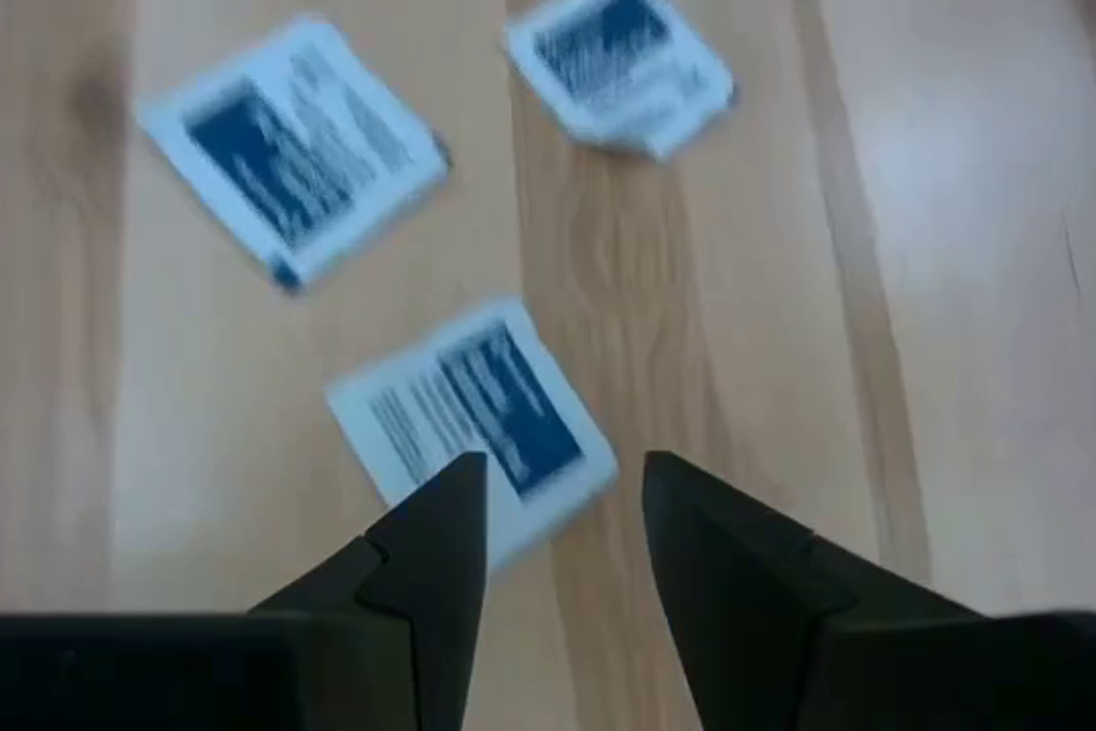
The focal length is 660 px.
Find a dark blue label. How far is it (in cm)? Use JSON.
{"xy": [502, 399], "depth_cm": 14.9}
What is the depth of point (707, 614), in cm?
8.0
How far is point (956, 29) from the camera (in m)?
0.21
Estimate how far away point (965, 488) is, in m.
0.18
